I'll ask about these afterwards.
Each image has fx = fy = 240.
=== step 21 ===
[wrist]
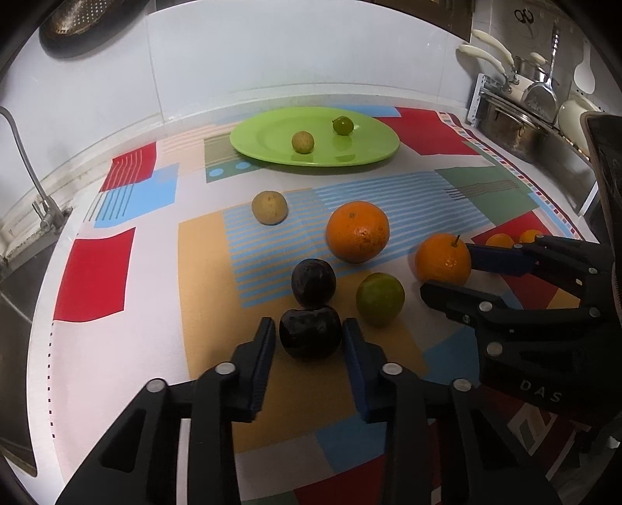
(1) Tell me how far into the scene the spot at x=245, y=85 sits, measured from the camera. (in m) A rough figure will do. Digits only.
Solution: 0.30
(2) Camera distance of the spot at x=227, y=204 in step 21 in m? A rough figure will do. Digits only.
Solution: 0.20
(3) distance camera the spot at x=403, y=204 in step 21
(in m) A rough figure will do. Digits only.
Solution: 0.20
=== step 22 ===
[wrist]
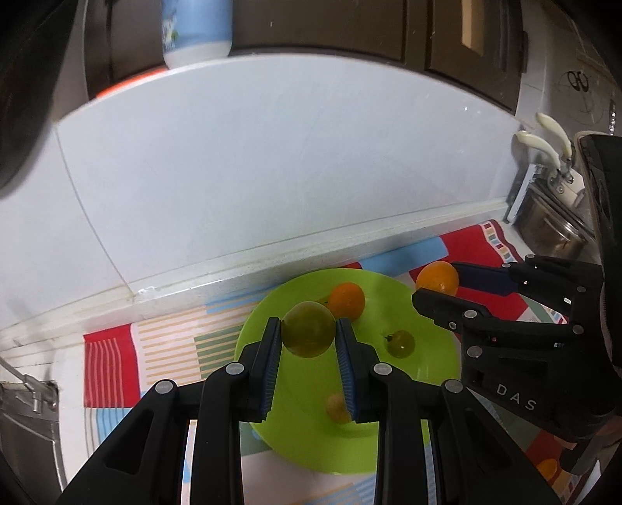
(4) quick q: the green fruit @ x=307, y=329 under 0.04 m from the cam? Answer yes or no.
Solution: No
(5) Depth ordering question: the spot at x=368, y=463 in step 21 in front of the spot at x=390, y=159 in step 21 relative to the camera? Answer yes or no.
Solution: Yes
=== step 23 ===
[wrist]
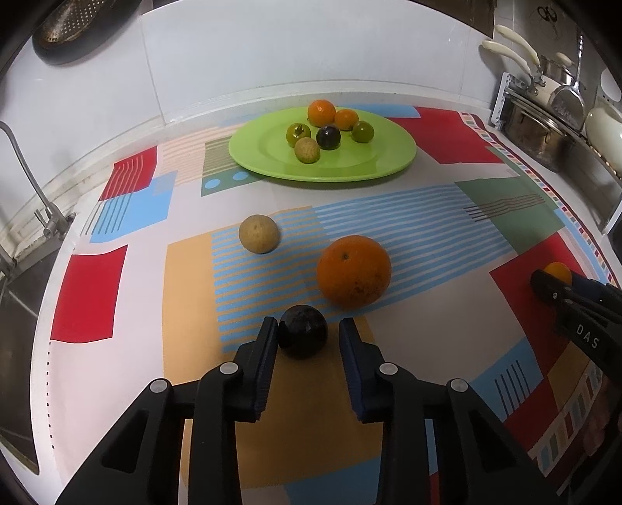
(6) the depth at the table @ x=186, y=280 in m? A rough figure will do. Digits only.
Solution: 0.15
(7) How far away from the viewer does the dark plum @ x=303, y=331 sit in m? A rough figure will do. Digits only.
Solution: 0.11
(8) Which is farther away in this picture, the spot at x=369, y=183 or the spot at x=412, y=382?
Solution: spot at x=369, y=183
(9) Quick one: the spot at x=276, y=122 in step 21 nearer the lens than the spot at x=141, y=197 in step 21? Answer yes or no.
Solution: No
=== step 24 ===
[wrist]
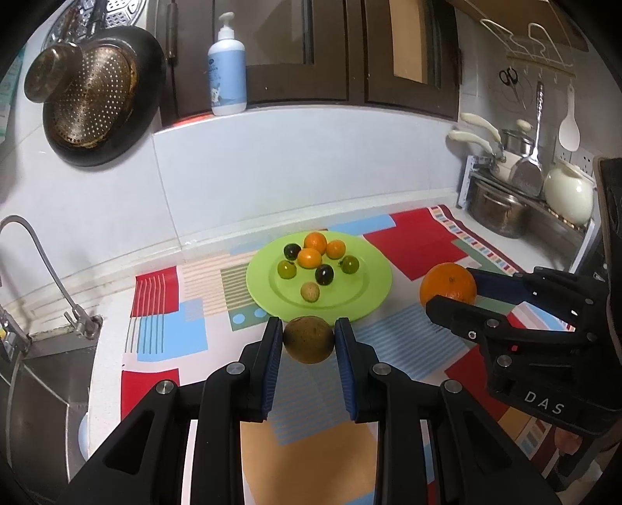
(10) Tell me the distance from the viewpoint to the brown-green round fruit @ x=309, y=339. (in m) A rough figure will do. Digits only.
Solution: 0.11
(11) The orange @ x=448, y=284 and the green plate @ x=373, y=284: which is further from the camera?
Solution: green plate
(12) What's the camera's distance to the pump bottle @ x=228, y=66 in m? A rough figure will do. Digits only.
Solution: 0.25
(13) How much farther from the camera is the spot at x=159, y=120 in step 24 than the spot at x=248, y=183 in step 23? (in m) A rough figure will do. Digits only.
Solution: 0.07
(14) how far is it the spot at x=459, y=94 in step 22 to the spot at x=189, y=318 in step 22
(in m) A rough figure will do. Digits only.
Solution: 0.41
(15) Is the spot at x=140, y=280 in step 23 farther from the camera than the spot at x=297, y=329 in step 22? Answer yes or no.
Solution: Yes
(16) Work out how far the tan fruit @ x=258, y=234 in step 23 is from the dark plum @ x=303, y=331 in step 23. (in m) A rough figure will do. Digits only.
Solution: 0.07
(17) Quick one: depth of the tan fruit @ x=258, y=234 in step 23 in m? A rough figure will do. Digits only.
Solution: 0.15
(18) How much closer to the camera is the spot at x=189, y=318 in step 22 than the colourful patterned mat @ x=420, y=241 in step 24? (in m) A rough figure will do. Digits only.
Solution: 0.21
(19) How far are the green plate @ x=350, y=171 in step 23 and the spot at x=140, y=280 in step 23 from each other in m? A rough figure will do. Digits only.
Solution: 0.21
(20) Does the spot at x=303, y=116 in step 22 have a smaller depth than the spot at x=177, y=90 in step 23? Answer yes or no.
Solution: Yes
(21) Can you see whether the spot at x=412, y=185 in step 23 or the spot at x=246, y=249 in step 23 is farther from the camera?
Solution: spot at x=412, y=185 in step 23
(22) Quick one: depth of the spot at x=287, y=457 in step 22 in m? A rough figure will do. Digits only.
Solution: 0.14
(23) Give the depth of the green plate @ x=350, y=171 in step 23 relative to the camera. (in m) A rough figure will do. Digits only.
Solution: 0.21
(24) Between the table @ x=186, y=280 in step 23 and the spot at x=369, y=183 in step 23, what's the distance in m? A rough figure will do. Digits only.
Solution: 0.18
